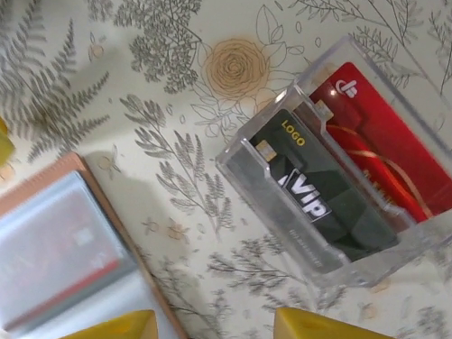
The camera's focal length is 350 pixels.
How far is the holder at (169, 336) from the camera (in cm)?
22.0
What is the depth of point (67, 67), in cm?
23.1
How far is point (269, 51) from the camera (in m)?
0.22
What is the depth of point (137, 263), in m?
0.22
